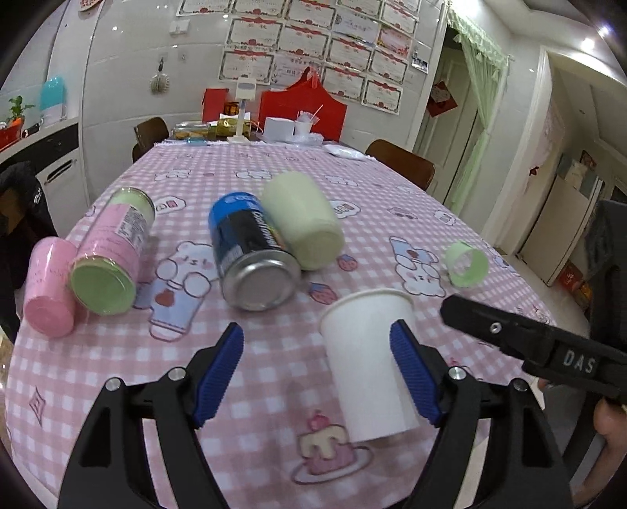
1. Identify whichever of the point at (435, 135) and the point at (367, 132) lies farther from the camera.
point at (435, 135)
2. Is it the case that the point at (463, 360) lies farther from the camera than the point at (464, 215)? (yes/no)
no
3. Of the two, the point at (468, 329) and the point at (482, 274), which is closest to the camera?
point at (468, 329)
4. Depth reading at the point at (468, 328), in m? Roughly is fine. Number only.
0.10
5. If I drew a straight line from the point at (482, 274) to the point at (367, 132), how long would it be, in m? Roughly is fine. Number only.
1.32
